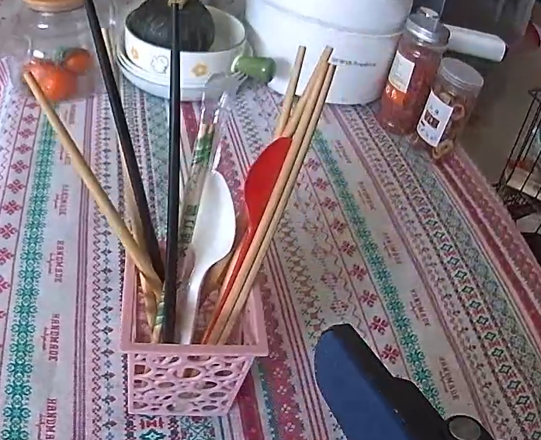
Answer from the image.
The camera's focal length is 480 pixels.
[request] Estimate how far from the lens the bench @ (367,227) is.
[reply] Roughly 47.8 centimetres from the viewpoint.
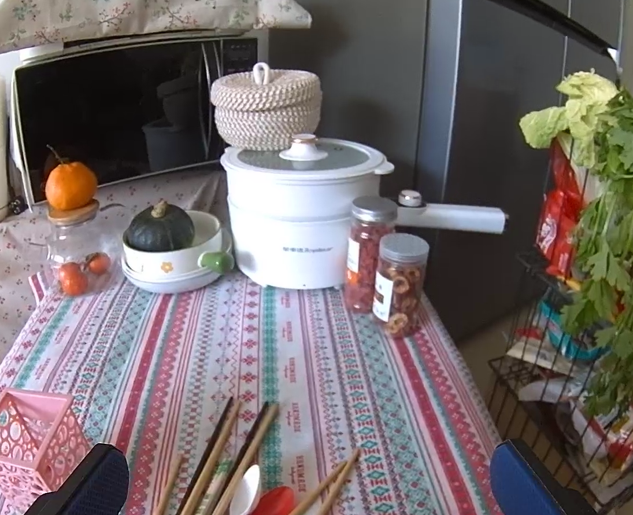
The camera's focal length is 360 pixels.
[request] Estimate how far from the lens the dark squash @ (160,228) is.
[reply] Roughly 57.9 centimetres from the viewpoint.
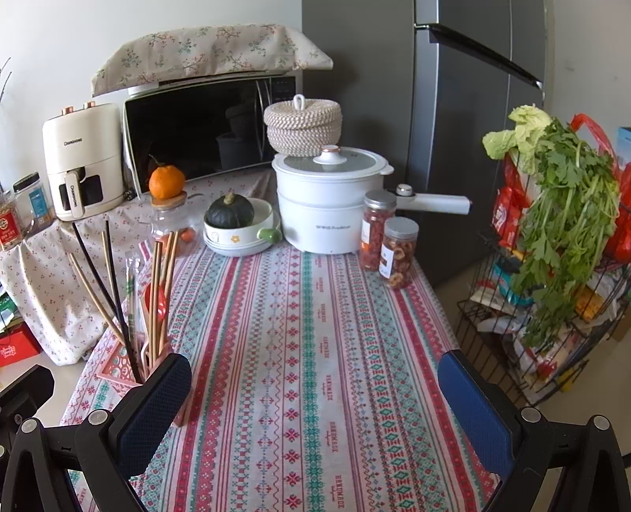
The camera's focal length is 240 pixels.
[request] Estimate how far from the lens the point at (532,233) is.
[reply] Roughly 25.6 centimetres from the viewpoint.
